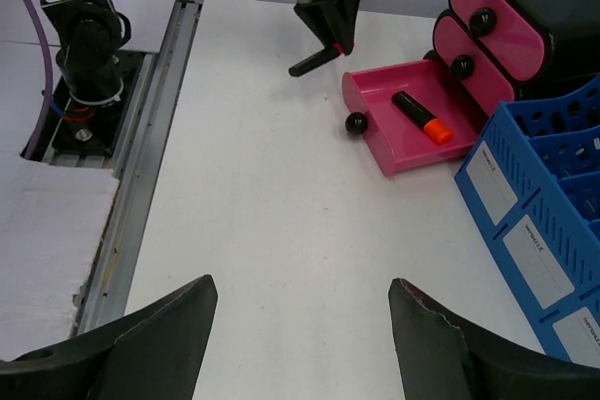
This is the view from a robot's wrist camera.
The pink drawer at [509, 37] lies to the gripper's right.
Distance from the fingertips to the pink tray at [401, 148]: 415 mm.
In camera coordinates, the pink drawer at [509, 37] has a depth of 421 mm.
